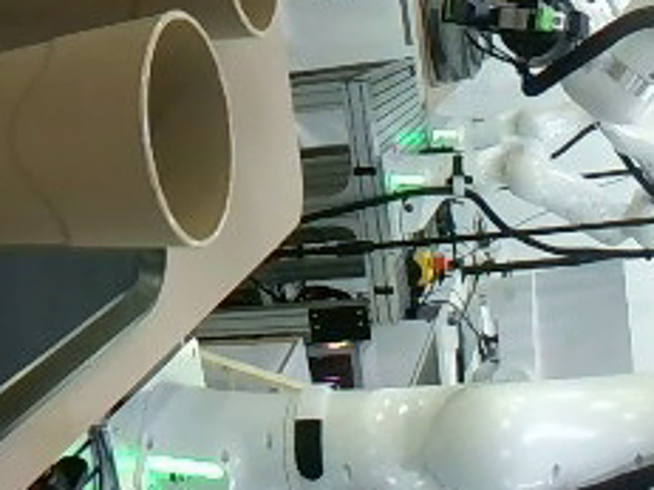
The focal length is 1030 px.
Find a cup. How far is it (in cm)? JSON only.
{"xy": [77, 140], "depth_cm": 33.8}
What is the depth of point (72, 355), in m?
0.59
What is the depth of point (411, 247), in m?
2.48
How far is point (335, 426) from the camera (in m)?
0.92
